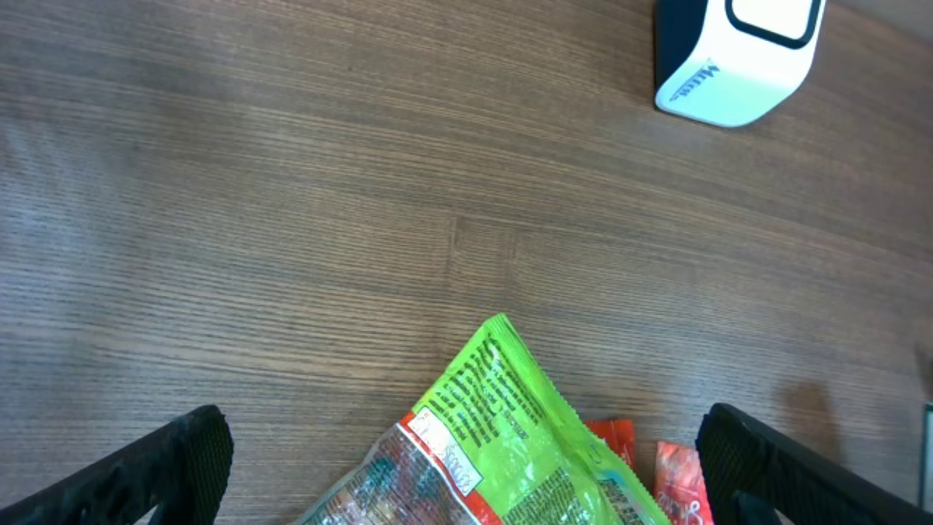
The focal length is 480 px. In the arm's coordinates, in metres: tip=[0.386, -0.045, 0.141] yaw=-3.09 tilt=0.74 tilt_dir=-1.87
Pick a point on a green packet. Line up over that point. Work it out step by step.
Green packet: at (490, 458)
Spot straight below the gripper: (374, 398)
Gap right in the image ≈ 0.054 m
Gap up in the image ≈ -0.027 m
Image right, in the arm's axes = (cos(yaw), sin(yaw)) = (cos(-3.09), sin(-3.09)) = (-0.999, -0.052)
Image up, in the arm's axes = (-sin(yaw), cos(yaw)) = (0.052, -0.999)
Move = gap right × image right + gap up × image up = 0.054 × (-0.999, -0.052) + (-0.027) × (0.052, -0.999) = (-0.055, 0.024) m
New position = tip + move = (0.386, -0.045) + (-0.055, 0.024) = (0.331, -0.021) m
Distance to move = √((-0.055)² + 0.024²) = 0.060 m
Lined up to begin with (within 0.02 m)? 0.060 ≥ 0.02, so no
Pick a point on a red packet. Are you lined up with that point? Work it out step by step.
Red packet: at (678, 483)
Spot straight below the gripper: (374, 398)
Gap right in the image ≈ 0.166 m
Gap up in the image ≈ -0.046 m
Image right, in the arm's axes = (cos(yaw), sin(yaw)) = (cos(-3.09), sin(-3.09)) = (-0.999, -0.052)
Image up, in the arm's axes = (-sin(yaw), cos(yaw)) = (0.052, -0.999)
Move = gap right × image right + gap up × image up = 0.166 × (-0.999, -0.052) + (-0.046) × (0.052, -0.999) = (-0.168, 0.037) m
New position = tip + move = (0.386, -0.045) + (-0.168, 0.037) = (0.218, -0.008) m
Distance to move = √((-0.168)² + 0.037²) = 0.172 m
Lined up (within 0.02 m)? 0.172 ≥ 0.02, so no
